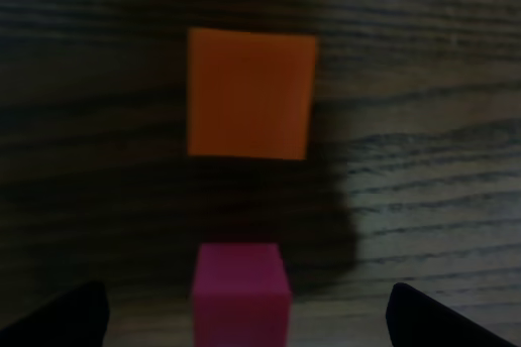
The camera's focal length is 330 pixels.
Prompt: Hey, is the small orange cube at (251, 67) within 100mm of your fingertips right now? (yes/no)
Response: Yes.

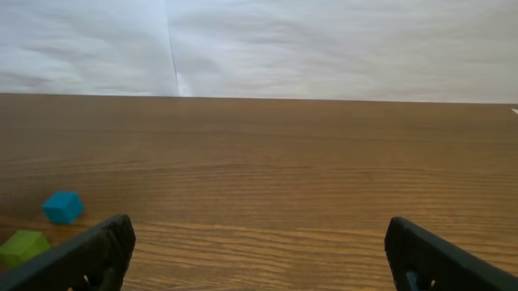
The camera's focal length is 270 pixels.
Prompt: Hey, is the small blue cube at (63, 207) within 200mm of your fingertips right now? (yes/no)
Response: No.

